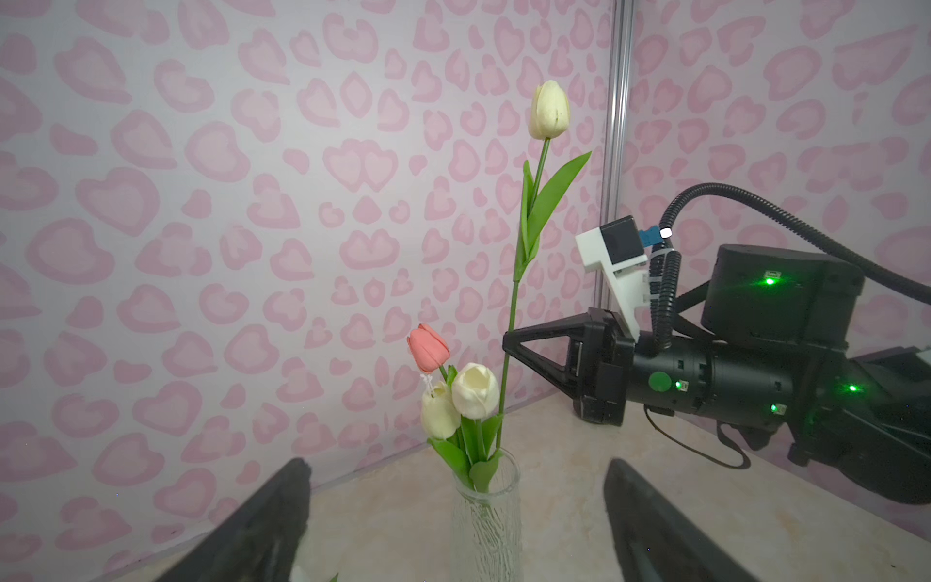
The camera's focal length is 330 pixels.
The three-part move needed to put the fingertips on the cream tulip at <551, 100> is 3.4 inches right, 3.9 inches up and 10.0 inches forward.
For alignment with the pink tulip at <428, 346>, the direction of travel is left.
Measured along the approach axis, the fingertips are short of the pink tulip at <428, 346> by 8.2 inches.
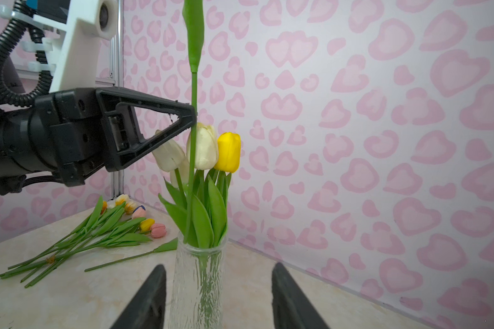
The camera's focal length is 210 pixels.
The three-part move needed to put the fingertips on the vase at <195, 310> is 1.0 inches left, 7.7 inches down and 3.7 inches forward.
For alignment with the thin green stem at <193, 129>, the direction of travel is left.
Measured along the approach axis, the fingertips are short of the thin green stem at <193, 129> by 5.0 inches.
